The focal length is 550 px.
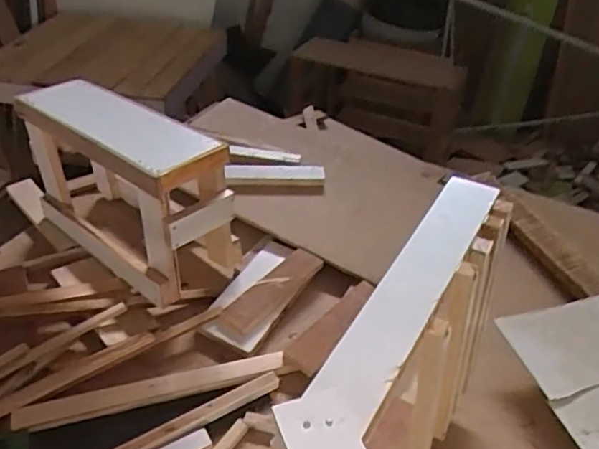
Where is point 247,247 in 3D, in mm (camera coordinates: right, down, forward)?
(-89, 40, 944)

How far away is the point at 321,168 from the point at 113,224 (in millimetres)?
424

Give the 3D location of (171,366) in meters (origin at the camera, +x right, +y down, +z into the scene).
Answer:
(-0.185, 0.206, 0.792)

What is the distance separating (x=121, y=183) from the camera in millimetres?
1034

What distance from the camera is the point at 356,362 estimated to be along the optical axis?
40.6cm

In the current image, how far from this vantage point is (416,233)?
52.4cm

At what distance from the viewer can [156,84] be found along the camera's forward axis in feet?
5.721

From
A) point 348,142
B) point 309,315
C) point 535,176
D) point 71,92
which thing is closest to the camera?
point 309,315

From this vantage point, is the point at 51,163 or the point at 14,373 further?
the point at 51,163

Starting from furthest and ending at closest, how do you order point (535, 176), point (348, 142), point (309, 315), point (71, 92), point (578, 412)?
point (535, 176) → point (348, 142) → point (71, 92) → point (309, 315) → point (578, 412)

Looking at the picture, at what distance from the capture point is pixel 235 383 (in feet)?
2.425

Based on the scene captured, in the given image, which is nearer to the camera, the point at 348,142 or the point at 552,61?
the point at 348,142

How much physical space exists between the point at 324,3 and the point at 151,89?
3.595ft

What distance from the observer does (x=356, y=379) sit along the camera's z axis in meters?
0.393

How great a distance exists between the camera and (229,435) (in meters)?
0.691

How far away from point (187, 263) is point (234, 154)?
0.234 m

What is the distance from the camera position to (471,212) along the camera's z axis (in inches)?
20.69

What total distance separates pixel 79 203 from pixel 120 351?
445mm

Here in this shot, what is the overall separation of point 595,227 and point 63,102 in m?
0.980

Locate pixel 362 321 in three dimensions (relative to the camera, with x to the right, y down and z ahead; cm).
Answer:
(5.1, 7.9, 44.5)

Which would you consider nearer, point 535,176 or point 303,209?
point 303,209

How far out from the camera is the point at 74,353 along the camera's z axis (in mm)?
774

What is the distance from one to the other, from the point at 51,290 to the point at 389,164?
0.633 meters
